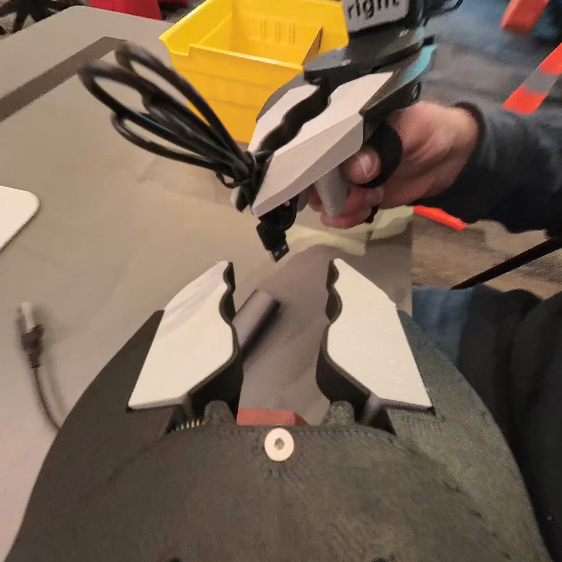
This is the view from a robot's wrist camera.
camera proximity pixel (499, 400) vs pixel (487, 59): pixel (499, 400)
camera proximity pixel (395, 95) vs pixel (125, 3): pixel (395, 95)
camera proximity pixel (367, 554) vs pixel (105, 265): pixel (367, 554)
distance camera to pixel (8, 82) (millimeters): 371
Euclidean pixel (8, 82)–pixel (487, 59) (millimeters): 3666
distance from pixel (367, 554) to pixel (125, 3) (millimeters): 2917
